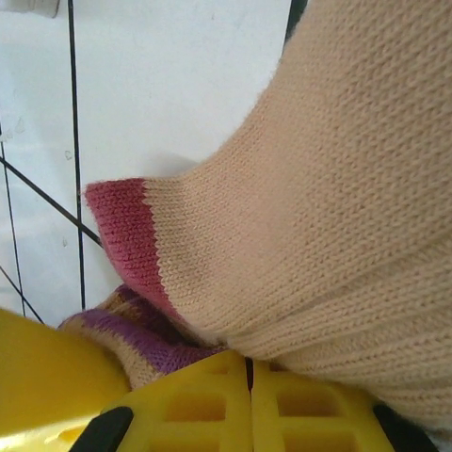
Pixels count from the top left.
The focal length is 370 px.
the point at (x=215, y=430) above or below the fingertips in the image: below
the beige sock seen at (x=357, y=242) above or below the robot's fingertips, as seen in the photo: above
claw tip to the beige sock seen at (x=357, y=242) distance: 0.051 m
